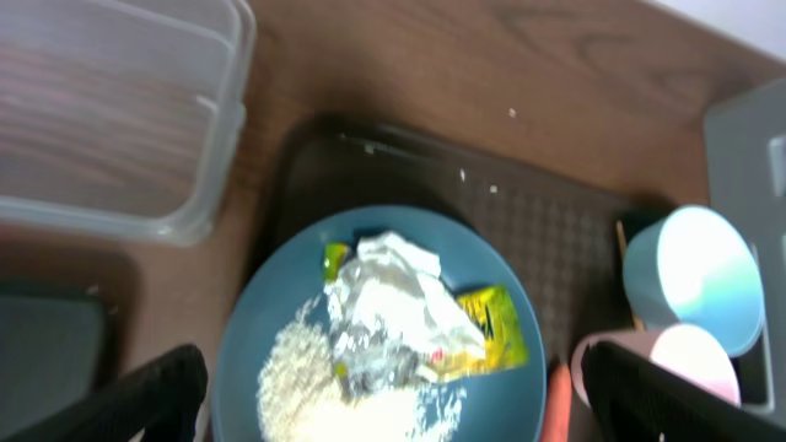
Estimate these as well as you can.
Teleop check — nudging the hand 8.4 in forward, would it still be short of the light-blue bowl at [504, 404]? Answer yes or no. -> No
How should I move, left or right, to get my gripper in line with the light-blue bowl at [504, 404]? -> It's right for the light-blue bowl at [504, 404].
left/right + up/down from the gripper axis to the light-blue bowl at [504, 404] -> Move the gripper 2.9 in to the right and 6.2 in down.
